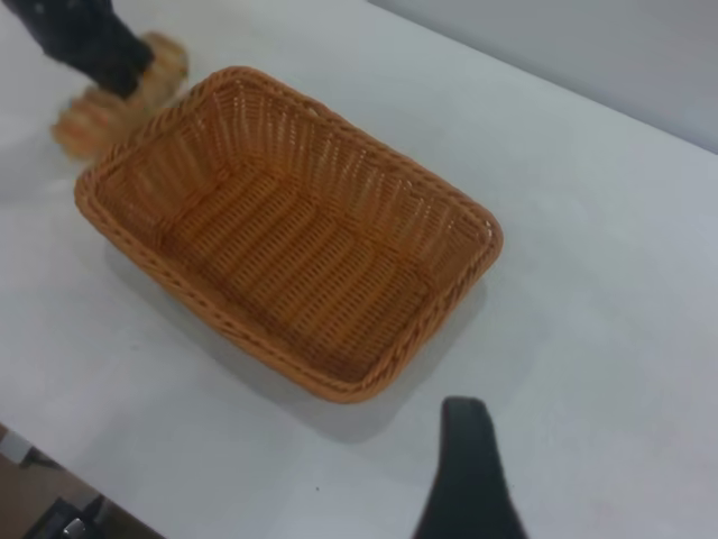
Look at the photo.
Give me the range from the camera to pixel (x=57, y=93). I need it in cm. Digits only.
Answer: 70.4
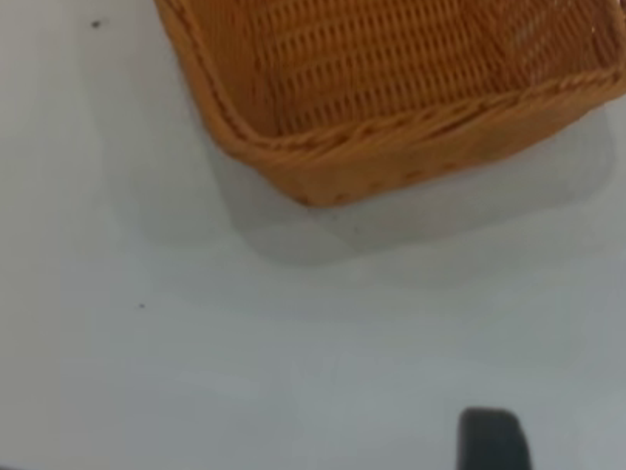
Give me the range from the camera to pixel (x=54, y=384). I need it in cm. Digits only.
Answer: 44.0
